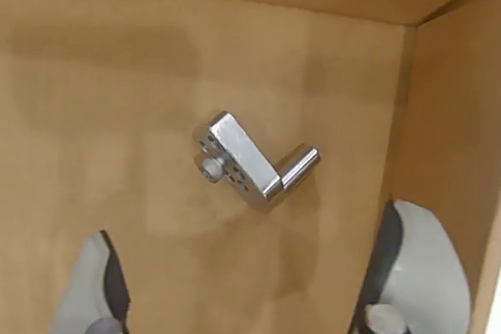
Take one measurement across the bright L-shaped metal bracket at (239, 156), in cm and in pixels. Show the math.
Physical size ~ 4.5 cm
Edge pixels: (196, 139), (300, 181)
Size in pixels = sqrt((300 - 196)**2 + (181 - 139)**2) = 112 px
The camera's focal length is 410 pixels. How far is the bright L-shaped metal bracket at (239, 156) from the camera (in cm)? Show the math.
Distance from the camera = focal length * physical size / size in pixels = 410 * 4.5 / 112 = 16.5 cm
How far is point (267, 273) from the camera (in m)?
0.188
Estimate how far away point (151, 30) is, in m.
0.159
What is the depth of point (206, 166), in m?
0.153
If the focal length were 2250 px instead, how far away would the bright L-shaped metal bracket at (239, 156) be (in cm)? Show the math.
Distance from the camera = focal length * physical size / size in pixels = 2250 * 4.5 / 112 = 90.4 cm
